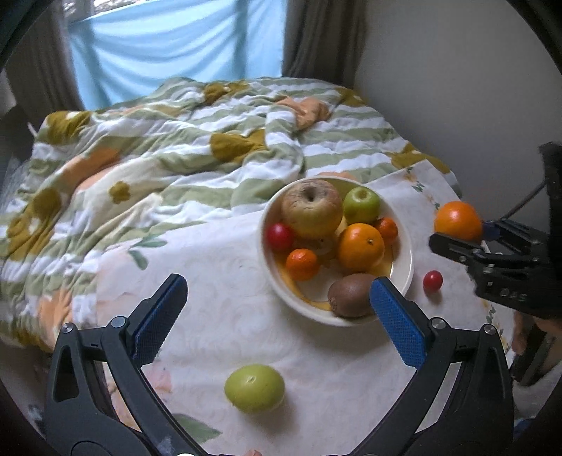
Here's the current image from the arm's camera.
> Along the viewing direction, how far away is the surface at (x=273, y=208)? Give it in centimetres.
26.2 centimetres from the camera.
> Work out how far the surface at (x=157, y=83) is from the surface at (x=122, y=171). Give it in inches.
~34.1 inches
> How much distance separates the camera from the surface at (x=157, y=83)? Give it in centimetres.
Roughly 97.1 centimetres from the viewpoint.
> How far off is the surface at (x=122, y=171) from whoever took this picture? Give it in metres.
I'd say 0.496 metres.
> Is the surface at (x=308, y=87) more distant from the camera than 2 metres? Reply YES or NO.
NO
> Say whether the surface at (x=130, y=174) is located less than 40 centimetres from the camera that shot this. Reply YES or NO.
NO
